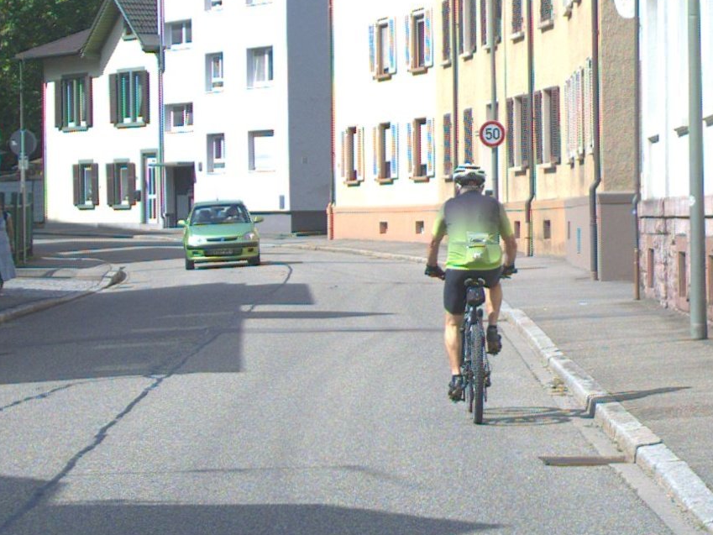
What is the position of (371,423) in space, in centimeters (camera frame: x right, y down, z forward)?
(11, 106, 1960)

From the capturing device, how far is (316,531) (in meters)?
13.3

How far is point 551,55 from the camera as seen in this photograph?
61572 millimetres

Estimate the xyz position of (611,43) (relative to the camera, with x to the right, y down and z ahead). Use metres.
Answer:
(4.42, -3.85, 49.65)

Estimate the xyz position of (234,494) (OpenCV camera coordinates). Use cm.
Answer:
(-63, 117, 1497)

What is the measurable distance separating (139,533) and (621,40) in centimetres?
3522

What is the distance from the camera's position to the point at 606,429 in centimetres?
1918

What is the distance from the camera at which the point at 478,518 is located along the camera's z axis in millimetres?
13862

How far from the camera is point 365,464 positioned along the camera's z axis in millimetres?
16619

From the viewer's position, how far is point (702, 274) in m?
32.1

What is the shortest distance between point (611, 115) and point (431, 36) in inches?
1070

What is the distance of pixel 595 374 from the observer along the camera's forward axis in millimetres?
23385

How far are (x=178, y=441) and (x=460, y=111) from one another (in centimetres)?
5698

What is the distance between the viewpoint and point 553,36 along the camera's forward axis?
6135 centimetres

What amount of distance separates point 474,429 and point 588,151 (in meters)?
38.2

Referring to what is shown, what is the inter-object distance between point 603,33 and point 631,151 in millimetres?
7339

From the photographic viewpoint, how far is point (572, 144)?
59129 mm
